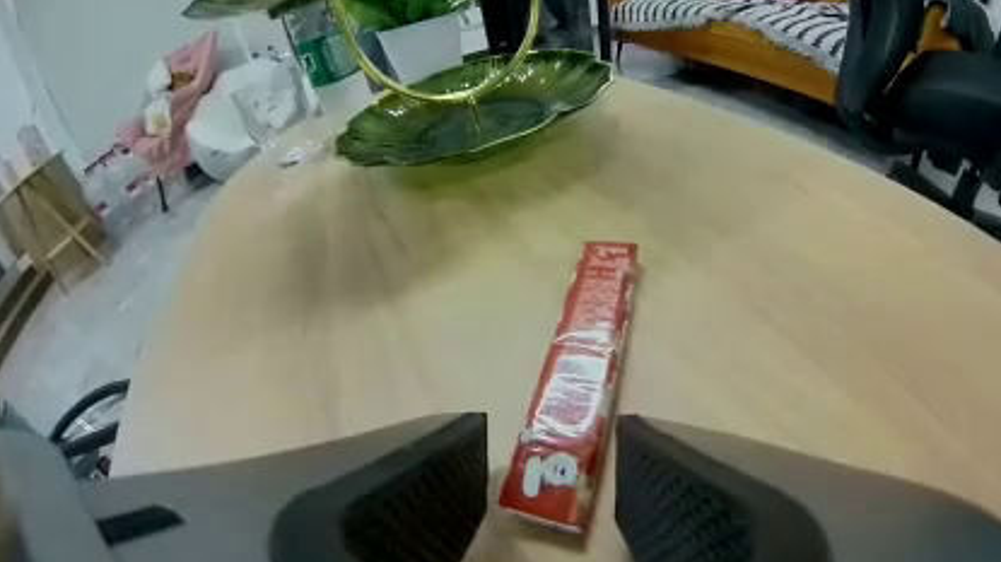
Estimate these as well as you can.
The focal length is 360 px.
[request] How wide should I open the fingers to get around the packet, in inches? Answer in a sentence.
[reply] It measures about 1.1 inches.
[request] What's the straight distance from the packet seen at (572, 382) over to the dish seen at (471, 116), in inches? Tell me briefly.
[reply] Around 11.2 inches, point to point.
[request] depth from camera for the dish
Give it in inches. Tell me briefly.
[reply] 13.2 inches or so.
